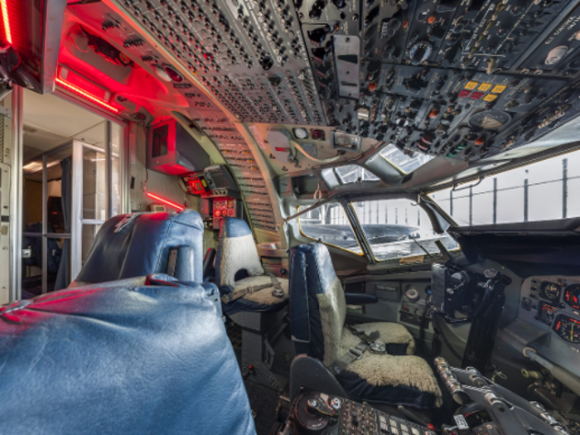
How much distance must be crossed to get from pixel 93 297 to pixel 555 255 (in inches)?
86.7

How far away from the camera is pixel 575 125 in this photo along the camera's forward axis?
42.3 inches

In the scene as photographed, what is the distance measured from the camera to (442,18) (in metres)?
0.74

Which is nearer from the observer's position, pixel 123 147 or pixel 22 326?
pixel 22 326

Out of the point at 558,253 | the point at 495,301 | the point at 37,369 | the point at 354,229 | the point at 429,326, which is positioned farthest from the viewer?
the point at 354,229

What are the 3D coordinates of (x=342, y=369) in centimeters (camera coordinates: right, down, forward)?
(33, 95, 133)

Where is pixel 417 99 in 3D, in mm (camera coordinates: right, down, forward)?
(637, -593, 1065)

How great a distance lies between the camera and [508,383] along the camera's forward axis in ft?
4.85

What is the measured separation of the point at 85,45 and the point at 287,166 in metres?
2.35

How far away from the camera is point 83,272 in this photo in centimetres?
109

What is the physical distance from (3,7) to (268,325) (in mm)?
2465

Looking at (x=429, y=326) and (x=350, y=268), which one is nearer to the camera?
(x=429, y=326)

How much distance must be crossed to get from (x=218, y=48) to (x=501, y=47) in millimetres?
1205

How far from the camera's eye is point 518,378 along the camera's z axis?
1.45 m

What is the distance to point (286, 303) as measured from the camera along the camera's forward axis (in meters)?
2.01

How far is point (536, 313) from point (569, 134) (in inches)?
43.2

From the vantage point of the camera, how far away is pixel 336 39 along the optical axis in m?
0.88

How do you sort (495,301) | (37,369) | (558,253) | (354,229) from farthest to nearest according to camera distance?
(354,229)
(495,301)
(558,253)
(37,369)

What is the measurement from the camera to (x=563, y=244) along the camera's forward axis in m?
1.22

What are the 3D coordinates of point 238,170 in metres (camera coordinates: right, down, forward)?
(-0.80, -0.73, 3.30)

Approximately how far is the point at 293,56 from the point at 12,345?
4.22 ft

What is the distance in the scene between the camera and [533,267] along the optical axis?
146 cm

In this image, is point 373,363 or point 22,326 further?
point 373,363
